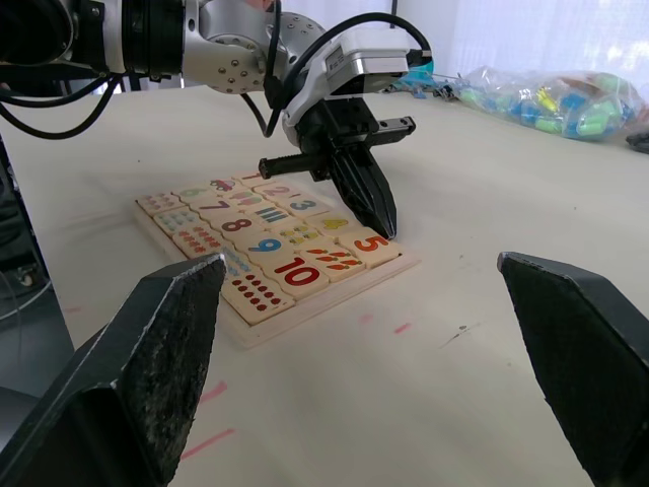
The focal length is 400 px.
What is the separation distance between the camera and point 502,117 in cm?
61.2

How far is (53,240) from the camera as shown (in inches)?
10.56

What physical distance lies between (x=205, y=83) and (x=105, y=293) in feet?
0.596

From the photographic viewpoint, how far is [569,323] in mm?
74

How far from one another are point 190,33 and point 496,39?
749 mm

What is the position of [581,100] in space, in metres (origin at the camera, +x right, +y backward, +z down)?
(0.346, -0.523, -0.192)

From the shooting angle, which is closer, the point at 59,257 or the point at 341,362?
the point at 341,362

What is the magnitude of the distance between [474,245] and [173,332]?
0.243m

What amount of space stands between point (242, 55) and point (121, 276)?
0.181 meters

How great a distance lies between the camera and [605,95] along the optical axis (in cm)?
50.9

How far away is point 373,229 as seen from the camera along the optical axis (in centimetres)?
28.0

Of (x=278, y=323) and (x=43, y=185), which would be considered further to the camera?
(x=43, y=185)

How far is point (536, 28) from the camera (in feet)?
2.447

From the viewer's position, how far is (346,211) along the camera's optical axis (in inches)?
12.22

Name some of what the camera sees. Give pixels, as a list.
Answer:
- window (526,31)

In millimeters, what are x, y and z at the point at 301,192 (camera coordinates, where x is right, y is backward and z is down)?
(-19, -338, -44)

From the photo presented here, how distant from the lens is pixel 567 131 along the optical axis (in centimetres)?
52.4

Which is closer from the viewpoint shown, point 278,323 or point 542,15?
point 278,323
